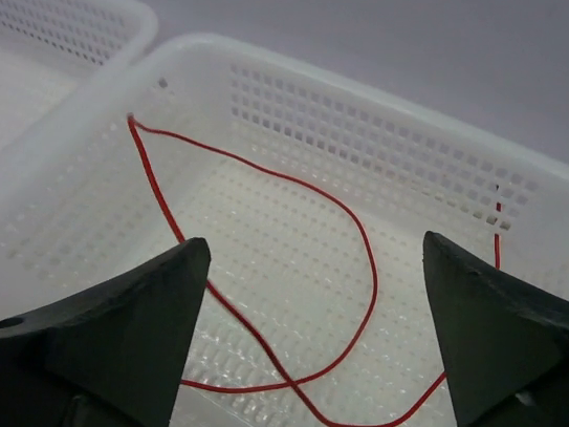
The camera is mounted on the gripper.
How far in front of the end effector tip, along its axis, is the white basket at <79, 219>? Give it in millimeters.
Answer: roughly 94mm
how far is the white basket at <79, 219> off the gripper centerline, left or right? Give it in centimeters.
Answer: 17.4cm to the left
